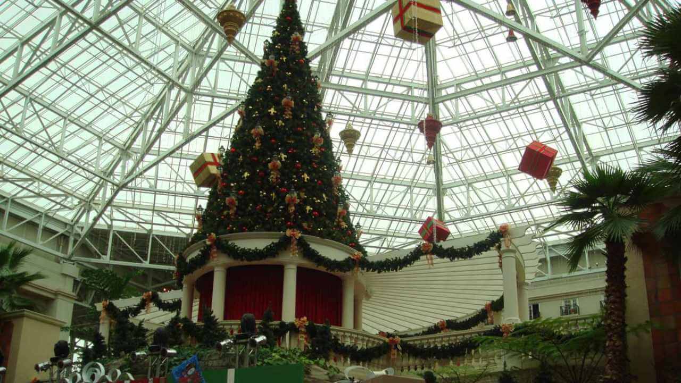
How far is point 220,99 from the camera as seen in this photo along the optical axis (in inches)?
1551

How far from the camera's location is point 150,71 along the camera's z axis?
34.2 m

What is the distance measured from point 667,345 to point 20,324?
45.8 feet

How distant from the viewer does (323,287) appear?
21.9m

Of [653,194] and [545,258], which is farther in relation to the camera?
[545,258]

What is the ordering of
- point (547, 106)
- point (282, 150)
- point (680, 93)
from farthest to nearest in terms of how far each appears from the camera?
point (547, 106) → point (282, 150) → point (680, 93)

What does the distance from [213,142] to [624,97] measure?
1961cm

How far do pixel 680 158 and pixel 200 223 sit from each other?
12.7m

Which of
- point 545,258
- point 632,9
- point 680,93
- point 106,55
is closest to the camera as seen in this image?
point 680,93

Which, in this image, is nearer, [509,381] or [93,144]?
[509,381]

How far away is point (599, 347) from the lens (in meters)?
16.7

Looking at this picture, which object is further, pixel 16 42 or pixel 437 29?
pixel 16 42

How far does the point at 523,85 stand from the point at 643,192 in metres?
22.9

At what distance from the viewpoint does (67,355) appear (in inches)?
647

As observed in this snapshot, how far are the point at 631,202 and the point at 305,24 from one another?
72.1 feet

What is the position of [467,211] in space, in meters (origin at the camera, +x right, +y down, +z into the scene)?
(6.74, 1.08, 44.69)

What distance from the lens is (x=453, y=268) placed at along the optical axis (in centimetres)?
2430

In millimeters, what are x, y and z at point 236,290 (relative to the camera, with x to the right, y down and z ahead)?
(-2641, 2506, 21438)

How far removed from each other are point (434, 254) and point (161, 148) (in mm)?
23137

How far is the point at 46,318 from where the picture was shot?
1992 centimetres

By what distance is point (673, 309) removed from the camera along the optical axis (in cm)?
1653

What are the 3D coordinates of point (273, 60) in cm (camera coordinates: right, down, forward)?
(-190, -372, 2397)

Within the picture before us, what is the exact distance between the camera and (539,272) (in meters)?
47.8
